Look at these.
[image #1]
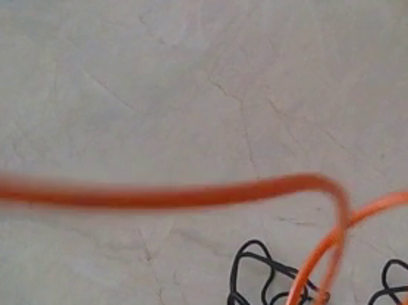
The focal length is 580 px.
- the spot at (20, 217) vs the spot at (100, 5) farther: The spot at (100, 5).
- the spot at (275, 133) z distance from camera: 30.2 cm.
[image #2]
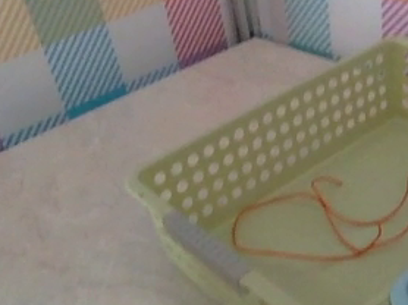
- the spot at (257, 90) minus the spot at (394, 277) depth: 29.3 cm.
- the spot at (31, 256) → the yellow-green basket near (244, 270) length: 25.4 cm.
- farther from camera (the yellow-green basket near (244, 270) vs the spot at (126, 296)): The spot at (126, 296).
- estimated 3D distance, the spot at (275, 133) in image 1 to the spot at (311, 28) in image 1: 7.8 cm.
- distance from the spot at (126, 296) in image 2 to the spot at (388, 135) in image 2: 27.6 cm.
